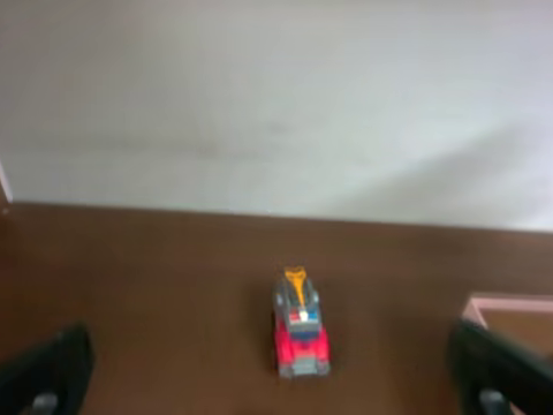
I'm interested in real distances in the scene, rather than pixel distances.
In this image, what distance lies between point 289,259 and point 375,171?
210 mm

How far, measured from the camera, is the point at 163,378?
0.410 m

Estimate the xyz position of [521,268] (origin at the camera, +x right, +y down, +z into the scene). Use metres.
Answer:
(0.381, 0.094, 0.582)

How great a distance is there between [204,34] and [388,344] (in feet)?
1.620

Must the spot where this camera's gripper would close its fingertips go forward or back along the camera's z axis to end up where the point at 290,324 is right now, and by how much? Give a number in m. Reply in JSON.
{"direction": "forward", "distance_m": 0.304}

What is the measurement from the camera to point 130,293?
1.709 feet

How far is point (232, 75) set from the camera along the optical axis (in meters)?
0.573

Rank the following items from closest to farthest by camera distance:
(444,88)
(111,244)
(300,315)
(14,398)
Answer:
1. (14,398)
2. (300,315)
3. (444,88)
4. (111,244)

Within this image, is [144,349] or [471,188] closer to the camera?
[144,349]

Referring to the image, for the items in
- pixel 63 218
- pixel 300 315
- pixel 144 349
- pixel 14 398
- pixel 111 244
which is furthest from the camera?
pixel 63 218

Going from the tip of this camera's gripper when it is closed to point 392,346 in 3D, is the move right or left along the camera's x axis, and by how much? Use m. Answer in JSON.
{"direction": "right", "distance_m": 0.143}

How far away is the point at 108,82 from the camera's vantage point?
0.593 metres

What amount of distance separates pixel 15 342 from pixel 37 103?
392mm

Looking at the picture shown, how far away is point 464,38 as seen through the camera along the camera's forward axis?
52.2 centimetres

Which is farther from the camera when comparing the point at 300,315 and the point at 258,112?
the point at 258,112

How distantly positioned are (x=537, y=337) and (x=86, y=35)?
713 millimetres

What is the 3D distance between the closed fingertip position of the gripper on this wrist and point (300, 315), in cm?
32.3

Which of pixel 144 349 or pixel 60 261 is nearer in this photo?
pixel 144 349

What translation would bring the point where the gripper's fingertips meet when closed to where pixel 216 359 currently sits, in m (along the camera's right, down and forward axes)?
(-0.069, 0.143, 0.338)

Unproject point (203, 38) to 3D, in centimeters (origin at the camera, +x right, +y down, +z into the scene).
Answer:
(-10.8, -24.9, 54.8)

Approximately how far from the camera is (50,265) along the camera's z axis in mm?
564

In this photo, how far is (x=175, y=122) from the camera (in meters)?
0.618

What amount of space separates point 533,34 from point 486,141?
0.157m

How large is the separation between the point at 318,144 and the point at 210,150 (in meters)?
0.184

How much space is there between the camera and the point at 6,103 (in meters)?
0.625

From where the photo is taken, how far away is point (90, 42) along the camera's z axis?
1.847ft

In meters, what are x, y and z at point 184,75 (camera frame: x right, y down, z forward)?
(-0.143, -0.205, 0.578)
